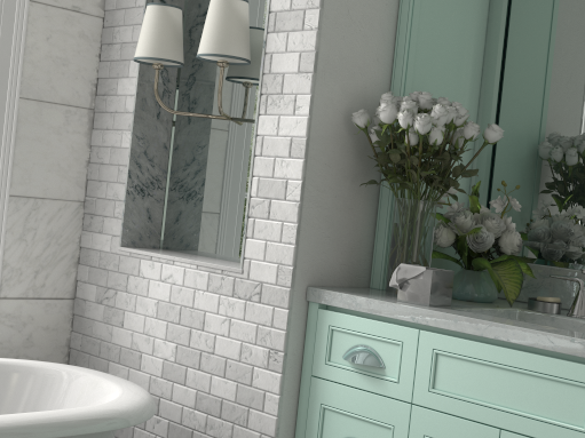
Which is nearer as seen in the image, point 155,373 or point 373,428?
point 373,428

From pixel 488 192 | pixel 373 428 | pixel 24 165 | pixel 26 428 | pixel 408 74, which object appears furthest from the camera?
pixel 24 165

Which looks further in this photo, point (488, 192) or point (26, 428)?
point (488, 192)

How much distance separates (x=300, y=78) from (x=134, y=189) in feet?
3.16

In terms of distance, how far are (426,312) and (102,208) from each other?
1.57m

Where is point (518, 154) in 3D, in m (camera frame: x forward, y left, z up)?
(3.51, -0.78, 0.22)

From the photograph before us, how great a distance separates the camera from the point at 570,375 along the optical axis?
8.25 feet

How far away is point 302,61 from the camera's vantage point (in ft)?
10.4

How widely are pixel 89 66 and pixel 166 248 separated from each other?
0.78 metres

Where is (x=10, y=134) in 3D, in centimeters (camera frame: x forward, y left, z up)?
(375, 104, 31)

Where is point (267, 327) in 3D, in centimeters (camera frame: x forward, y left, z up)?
(320, 8, -34)

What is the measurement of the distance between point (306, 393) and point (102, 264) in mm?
1112

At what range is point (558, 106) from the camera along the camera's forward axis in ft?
11.2

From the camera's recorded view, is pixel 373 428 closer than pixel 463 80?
Yes

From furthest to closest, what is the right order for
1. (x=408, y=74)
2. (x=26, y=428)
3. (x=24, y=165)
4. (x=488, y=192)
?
(x=24, y=165), (x=488, y=192), (x=408, y=74), (x=26, y=428)

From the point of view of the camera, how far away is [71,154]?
155 inches

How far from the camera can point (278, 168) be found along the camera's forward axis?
3.21m

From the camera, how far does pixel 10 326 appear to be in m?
3.83

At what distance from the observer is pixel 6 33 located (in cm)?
371

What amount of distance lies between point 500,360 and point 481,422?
0.18 meters

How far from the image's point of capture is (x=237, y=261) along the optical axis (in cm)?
360

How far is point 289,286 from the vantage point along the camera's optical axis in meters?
3.14

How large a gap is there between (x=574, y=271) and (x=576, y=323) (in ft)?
1.01
